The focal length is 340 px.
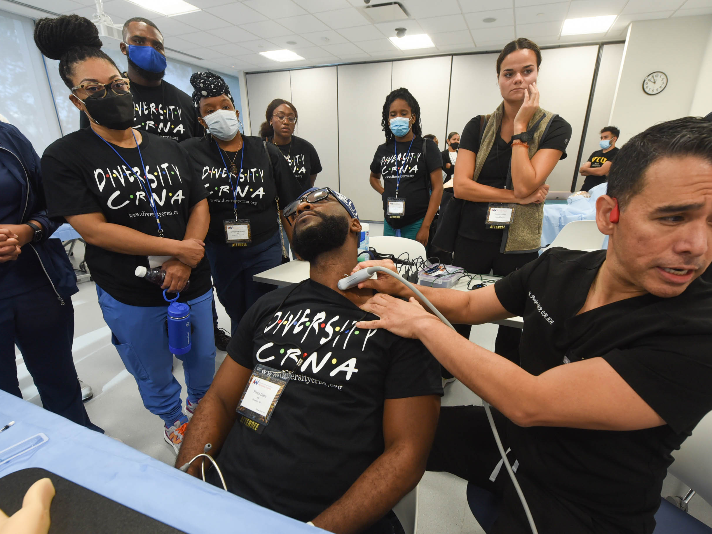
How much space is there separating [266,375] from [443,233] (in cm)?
135

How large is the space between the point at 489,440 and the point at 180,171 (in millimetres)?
1736

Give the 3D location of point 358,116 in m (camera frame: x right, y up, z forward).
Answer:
(0.09, 3.26, 7.37)

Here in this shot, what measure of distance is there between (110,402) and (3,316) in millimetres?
1073

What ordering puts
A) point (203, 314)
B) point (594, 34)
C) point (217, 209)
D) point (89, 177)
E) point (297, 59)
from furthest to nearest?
point (297, 59) → point (594, 34) → point (217, 209) → point (203, 314) → point (89, 177)

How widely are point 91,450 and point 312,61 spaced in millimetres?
7974

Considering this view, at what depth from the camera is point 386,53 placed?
21.2 feet

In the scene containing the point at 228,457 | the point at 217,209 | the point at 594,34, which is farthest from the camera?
the point at 594,34

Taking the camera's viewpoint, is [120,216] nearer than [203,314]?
Yes

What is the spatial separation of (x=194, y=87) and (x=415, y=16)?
13.6ft

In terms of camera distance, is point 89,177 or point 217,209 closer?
point 89,177

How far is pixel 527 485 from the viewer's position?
2.94 feet

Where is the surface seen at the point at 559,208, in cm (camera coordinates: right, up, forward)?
(251, 72, 401)

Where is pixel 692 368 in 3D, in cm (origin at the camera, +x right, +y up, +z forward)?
(65, -20, 61)

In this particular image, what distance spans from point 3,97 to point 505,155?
7047 millimetres

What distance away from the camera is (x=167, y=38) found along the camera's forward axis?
6.07 m

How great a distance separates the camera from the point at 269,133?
3619 mm

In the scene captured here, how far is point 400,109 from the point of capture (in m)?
2.80

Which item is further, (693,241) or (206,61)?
(206,61)

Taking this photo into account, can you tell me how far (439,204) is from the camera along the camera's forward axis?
292cm

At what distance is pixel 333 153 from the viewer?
7829mm

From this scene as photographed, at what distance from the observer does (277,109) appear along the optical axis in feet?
9.86

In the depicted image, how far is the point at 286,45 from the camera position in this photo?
6285mm
